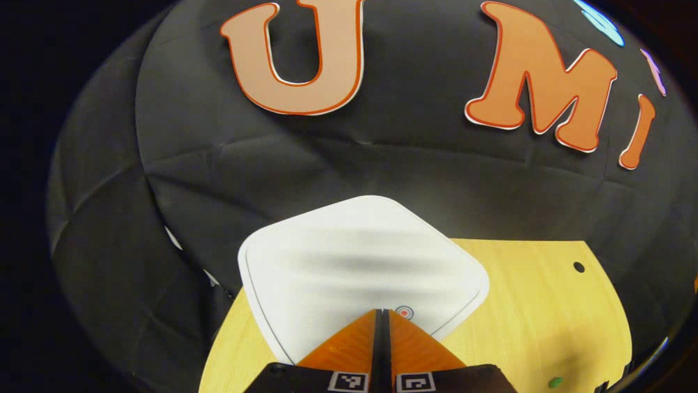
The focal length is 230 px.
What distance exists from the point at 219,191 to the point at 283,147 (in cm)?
24.3

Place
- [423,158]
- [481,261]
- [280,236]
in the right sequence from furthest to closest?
[481,261]
[423,158]
[280,236]

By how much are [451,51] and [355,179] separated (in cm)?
35.7

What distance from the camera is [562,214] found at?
41.4 cm

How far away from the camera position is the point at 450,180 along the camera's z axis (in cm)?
43.4

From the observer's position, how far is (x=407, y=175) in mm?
451

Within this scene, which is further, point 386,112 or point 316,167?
point 316,167

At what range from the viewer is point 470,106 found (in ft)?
1.04

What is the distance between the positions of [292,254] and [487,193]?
1.416 feet

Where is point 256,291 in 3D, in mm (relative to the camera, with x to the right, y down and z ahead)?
(-88, 95, 176)

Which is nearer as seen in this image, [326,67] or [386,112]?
[326,67]

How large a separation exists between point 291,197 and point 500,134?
52.1 cm

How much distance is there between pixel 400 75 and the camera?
31.4 centimetres

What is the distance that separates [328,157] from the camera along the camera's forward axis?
1.564ft

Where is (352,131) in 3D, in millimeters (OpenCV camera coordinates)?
(4, -141, 409)

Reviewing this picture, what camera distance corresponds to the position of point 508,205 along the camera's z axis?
44.1 cm

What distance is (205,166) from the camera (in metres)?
0.48

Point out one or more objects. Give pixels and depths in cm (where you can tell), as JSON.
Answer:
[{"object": "desktop garbage bin", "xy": [281, 321]}, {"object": "small square black-and-white coded marker", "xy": [347, 381], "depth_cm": 5.5}, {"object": "light wooden table", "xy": [540, 321], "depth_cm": 29.5}]
